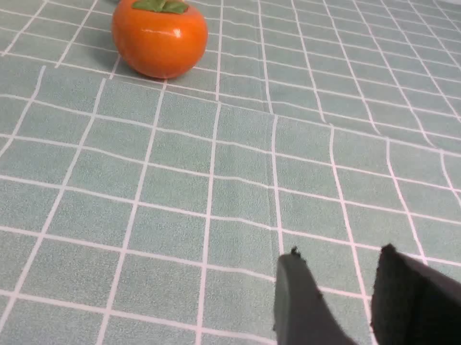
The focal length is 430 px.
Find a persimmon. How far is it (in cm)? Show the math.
Pixel: (160, 37)
Edges: (113, 40), (207, 40)
Size in the image = 207 - 113 = 94 px
Physical size ≈ 8.0 cm
Depth = focal length × physical size / size in the image = 430 × 8.0 / 94 = 36.6 cm
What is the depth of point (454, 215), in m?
0.32
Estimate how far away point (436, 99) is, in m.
0.44
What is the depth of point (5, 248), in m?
0.24
